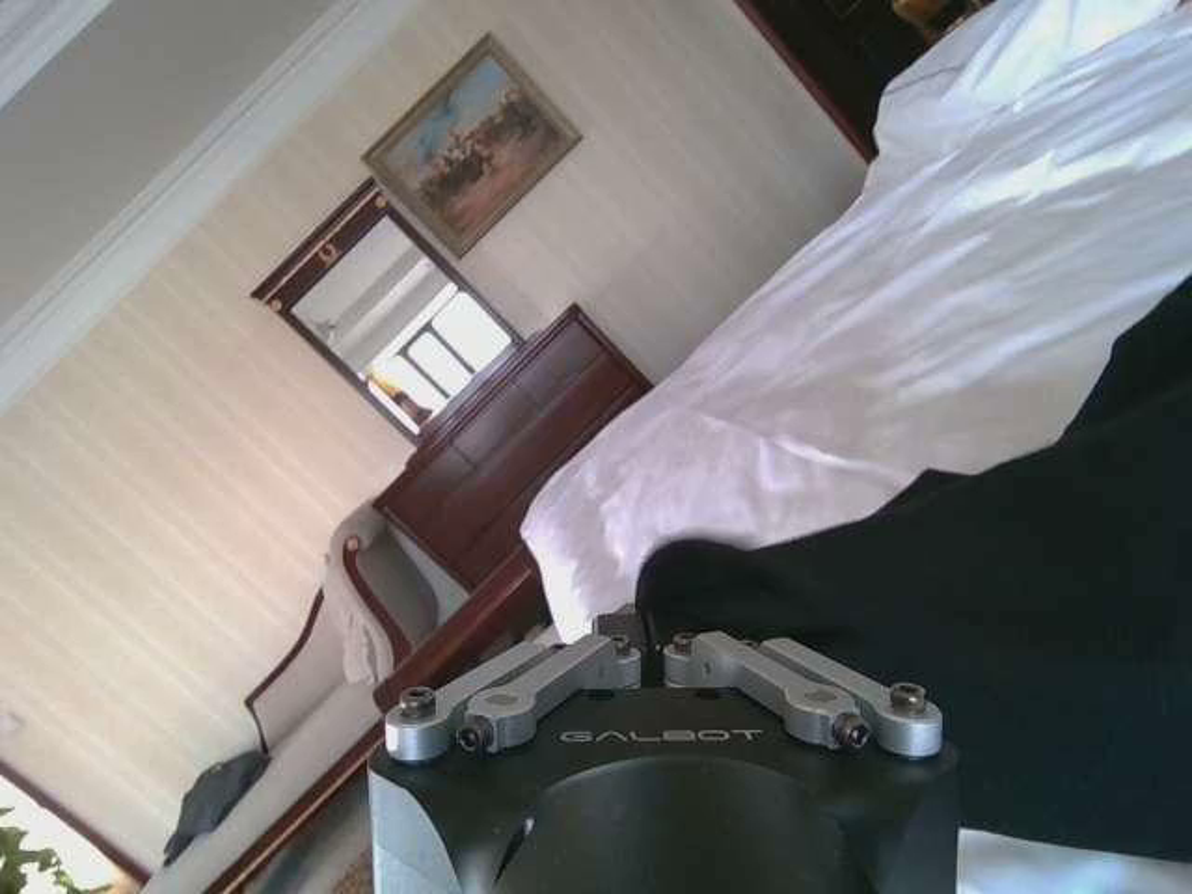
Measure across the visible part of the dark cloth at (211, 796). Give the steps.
Actual size: about 52.3 cm
Endpoints: (164, 851), (251, 751)
Size in the image = sqrt((251 - 164)^2 + (851 - 751)^2) = 133 px
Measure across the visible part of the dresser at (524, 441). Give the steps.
Actual size: about 112.5 cm
Endpoints: (425, 552), (612, 344)
Size in the image = sqrt((612 - 425)^2 + (552 - 344)^2) = 280 px
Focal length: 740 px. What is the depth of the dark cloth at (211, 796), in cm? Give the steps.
Depth = focal length * actual size / size in the image = 740 * 52.3 / 133 = 291.0 cm
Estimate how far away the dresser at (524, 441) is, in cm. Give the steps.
Depth = focal length * actual size / size in the image = 740 * 112.5 / 280 = 297.3 cm
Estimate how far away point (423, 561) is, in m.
3.187
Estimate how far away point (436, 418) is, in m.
3.302
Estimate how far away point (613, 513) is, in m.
1.048
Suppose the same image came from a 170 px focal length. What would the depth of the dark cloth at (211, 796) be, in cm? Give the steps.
Depth = focal length * actual size / size in the image = 170 * 52.3 / 133 = 66.8 cm
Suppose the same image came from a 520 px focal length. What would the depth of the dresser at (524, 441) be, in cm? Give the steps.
Depth = focal length * actual size / size in the image = 520 * 112.5 / 280 = 208.9 cm
